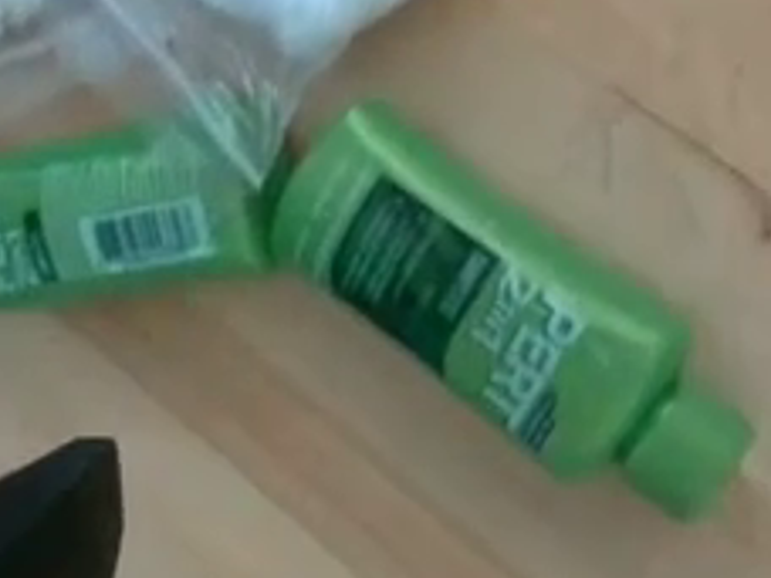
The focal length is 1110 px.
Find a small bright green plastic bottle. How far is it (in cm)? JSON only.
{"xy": [109, 214], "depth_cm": 23.2}
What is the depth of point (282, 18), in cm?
21.5
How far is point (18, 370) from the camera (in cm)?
28.0
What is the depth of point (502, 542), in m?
0.229
